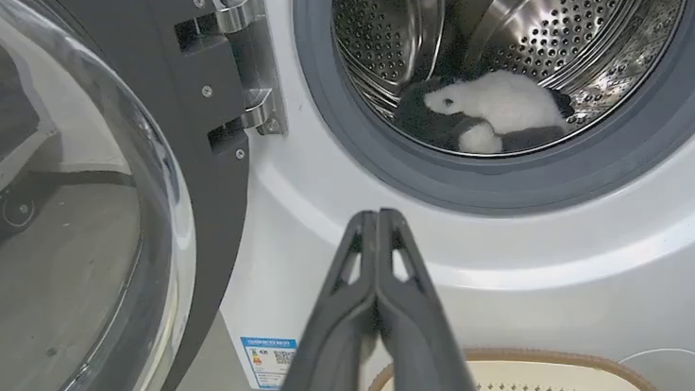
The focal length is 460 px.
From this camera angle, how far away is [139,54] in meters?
0.273

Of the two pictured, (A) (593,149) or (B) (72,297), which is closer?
(B) (72,297)

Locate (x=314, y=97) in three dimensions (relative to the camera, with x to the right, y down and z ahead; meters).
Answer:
(-0.028, -0.081, 0.385)

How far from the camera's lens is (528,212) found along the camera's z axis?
42.6 centimetres

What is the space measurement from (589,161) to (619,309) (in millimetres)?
161

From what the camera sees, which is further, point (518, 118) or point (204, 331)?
point (518, 118)

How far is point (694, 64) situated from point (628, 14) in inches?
12.83

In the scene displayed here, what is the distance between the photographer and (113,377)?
287 mm

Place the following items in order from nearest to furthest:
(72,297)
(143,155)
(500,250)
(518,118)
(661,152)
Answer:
(143,155)
(72,297)
(661,152)
(500,250)
(518,118)

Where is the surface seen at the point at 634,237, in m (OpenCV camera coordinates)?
(0.269, 0.040, 0.419)

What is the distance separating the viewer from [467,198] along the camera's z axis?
0.427 metres

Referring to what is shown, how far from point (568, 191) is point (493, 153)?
108mm

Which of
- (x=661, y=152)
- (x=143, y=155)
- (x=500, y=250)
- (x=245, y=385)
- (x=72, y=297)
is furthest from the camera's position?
(x=245, y=385)

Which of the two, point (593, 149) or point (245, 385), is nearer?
point (593, 149)

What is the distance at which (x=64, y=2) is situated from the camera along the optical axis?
23.4 cm

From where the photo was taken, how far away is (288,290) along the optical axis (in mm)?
501

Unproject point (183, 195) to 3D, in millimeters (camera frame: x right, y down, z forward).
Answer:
(-79, 0, 228)

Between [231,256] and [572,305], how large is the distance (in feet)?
1.099

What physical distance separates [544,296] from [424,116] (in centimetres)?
24.1

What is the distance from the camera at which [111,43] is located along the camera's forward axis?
0.849 ft

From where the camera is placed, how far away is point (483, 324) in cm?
49.0

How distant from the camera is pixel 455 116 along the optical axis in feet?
1.750

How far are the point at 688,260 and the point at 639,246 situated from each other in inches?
1.68
